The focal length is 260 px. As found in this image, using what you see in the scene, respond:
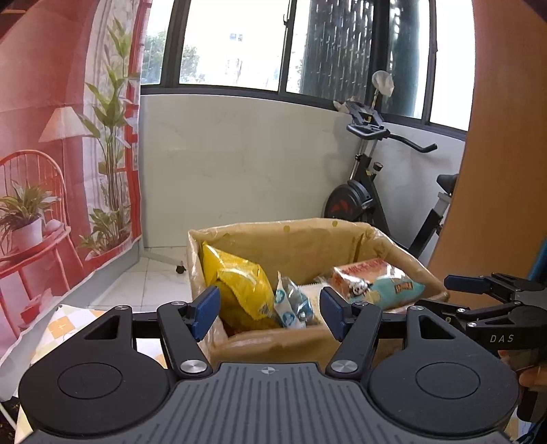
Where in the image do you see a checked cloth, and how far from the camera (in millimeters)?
(65, 324), 361 millimeters

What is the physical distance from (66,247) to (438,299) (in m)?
1.145

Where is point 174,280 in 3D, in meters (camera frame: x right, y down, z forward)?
(-0.529, 0.267, 1.324)

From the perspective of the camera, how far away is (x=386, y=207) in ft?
4.990

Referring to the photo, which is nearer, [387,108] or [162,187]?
[162,187]

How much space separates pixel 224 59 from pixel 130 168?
0.921m

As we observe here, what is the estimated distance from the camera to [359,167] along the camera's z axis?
1380 millimetres

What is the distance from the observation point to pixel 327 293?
0.126 m

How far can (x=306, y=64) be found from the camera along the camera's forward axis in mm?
1502

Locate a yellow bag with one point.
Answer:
(240,283)

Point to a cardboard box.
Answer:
(308,345)

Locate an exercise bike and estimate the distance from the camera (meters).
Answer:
(373,191), 1.292 meters

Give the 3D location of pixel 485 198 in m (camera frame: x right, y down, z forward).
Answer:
(0.523, -0.081, 0.449)

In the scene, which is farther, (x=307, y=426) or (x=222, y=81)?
(x=222, y=81)

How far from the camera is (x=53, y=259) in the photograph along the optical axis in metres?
0.712

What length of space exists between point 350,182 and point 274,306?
4.408ft

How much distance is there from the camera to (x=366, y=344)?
0.228 feet

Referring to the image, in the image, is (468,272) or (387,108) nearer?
(468,272)

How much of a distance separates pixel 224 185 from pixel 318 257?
49.68 inches

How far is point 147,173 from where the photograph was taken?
54.38 inches

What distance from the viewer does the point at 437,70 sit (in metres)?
1.092
